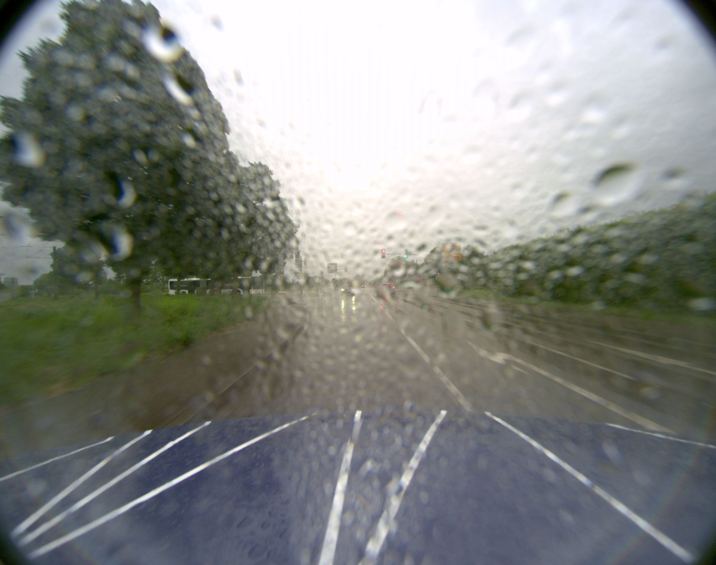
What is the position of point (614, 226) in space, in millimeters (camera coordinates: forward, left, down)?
(10415, -10551, -2451)

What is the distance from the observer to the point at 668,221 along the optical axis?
8.66 metres

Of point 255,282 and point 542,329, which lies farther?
point 255,282

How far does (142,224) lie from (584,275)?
55.1 feet

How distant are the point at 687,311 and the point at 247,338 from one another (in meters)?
14.1

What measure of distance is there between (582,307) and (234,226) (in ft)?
51.0

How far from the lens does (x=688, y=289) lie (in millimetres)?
8334

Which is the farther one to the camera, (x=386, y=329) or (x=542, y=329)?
(x=542, y=329)

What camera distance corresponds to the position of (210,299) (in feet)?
68.4

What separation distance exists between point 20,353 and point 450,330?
32.5 feet

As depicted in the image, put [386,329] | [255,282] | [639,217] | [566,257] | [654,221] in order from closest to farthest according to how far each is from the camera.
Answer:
[386,329], [654,221], [639,217], [566,257], [255,282]

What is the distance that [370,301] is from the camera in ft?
67.1

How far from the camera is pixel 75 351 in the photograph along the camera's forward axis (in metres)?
5.11

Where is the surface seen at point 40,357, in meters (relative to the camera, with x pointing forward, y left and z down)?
(4.92, 6.24, 1.41)

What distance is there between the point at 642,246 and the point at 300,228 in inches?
705

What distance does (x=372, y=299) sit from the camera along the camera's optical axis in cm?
2288

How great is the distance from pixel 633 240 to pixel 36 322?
72.2 feet

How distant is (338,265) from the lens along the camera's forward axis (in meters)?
64.5

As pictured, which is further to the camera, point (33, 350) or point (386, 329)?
point (386, 329)

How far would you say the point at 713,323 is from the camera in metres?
7.49

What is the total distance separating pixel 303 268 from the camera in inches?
1577

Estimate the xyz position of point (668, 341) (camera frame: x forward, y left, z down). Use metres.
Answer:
(8.71, -10.72, 1.94)

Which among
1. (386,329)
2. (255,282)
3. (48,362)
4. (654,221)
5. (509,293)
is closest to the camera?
(48,362)
